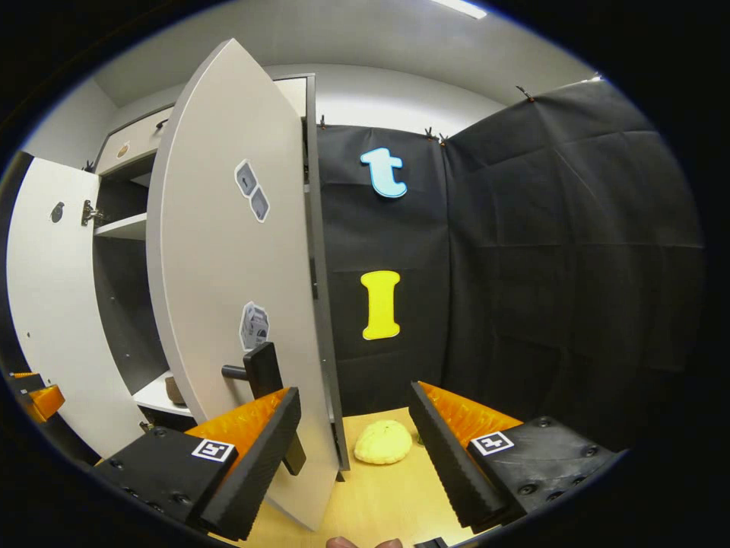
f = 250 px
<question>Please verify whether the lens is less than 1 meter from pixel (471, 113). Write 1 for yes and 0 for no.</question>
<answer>0</answer>
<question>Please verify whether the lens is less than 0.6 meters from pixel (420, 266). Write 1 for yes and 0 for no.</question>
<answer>0</answer>
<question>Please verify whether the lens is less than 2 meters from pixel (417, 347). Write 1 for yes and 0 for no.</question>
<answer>1</answer>
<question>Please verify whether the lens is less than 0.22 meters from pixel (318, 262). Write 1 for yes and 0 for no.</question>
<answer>0</answer>
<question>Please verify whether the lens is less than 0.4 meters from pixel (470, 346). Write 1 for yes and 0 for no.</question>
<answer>0</answer>
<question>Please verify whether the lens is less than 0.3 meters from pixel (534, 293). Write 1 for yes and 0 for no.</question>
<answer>0</answer>
